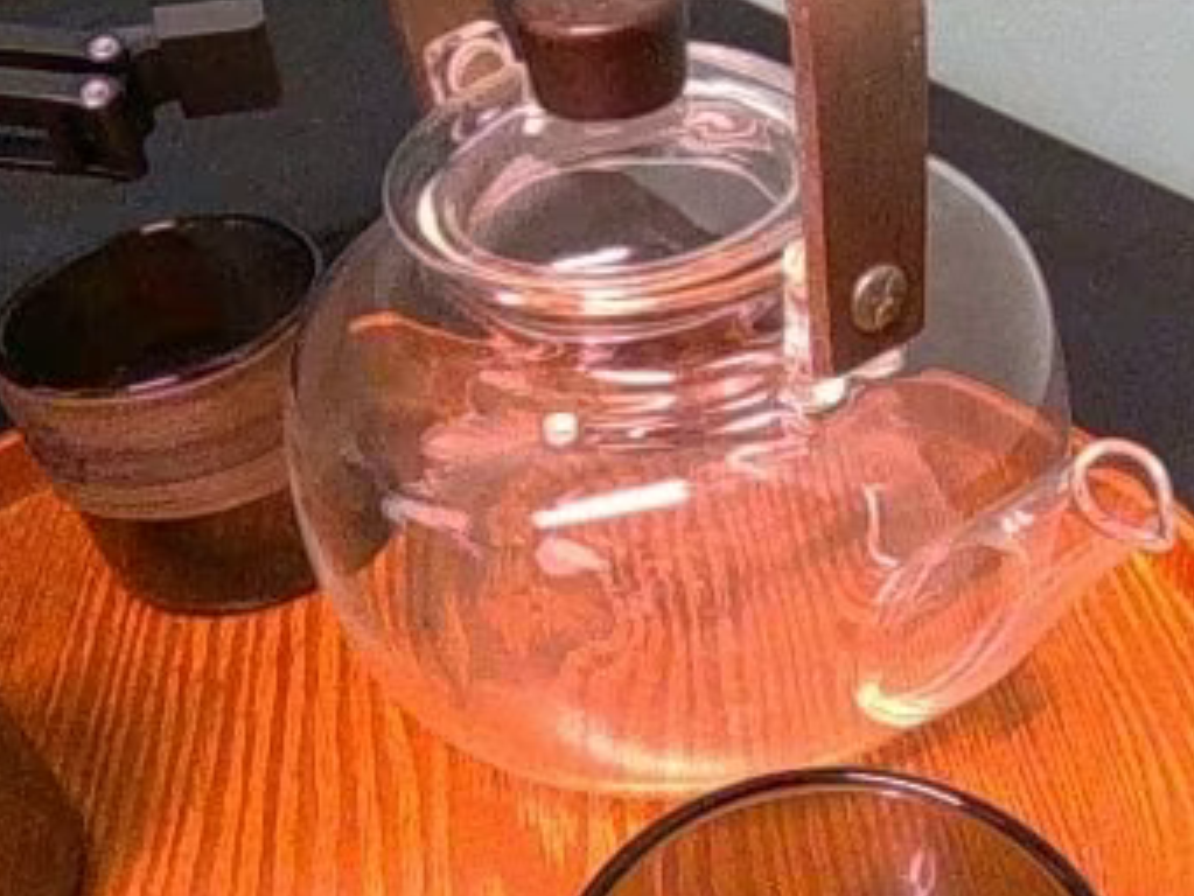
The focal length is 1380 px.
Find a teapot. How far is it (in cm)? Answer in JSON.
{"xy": [698, 481], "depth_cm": 20.7}
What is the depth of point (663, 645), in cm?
21.9
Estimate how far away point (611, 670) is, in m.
0.22
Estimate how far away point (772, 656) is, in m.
0.22
